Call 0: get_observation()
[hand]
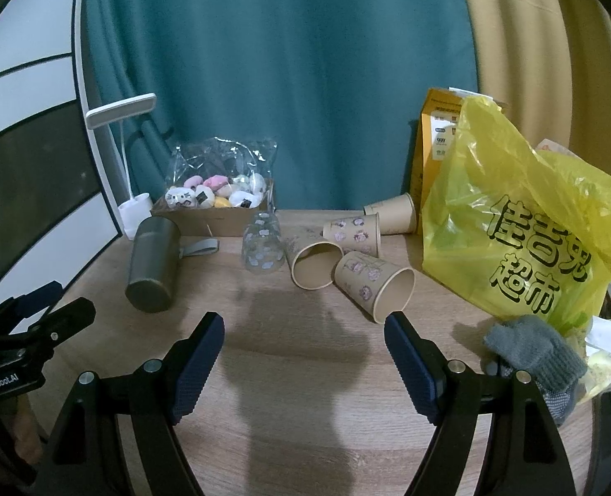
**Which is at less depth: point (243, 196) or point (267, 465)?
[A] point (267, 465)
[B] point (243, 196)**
[A]

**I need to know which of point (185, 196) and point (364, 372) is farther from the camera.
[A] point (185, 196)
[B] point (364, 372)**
[A]

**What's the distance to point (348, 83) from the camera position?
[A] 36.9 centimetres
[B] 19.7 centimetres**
[A]

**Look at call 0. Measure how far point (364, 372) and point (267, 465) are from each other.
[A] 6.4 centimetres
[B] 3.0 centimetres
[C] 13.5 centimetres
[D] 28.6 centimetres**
[C]

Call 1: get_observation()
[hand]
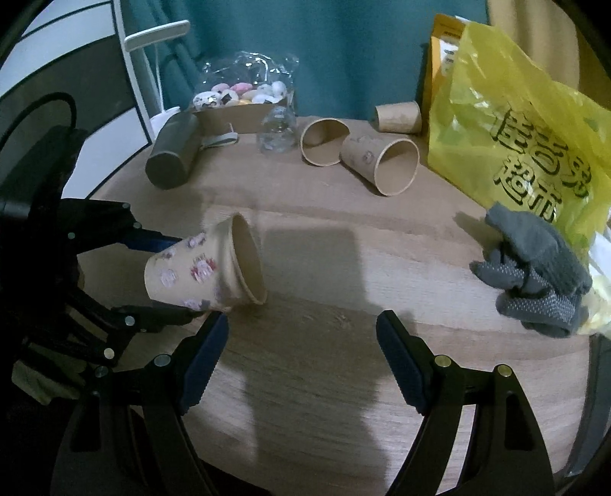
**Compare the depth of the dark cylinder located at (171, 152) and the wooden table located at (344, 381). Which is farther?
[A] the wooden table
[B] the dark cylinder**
[B]

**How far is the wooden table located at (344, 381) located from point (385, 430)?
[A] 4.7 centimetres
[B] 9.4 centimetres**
[A]

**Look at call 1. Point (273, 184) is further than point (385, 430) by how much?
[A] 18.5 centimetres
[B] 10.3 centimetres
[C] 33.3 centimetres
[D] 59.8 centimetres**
[A]

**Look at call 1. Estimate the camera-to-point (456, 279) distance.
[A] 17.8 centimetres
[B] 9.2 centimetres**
[A]

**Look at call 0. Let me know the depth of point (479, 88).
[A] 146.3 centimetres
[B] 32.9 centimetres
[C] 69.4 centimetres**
[B]

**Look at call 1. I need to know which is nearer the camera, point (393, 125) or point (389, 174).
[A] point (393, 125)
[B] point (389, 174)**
[B]

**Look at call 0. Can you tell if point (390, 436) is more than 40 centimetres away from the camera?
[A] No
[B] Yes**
[A]

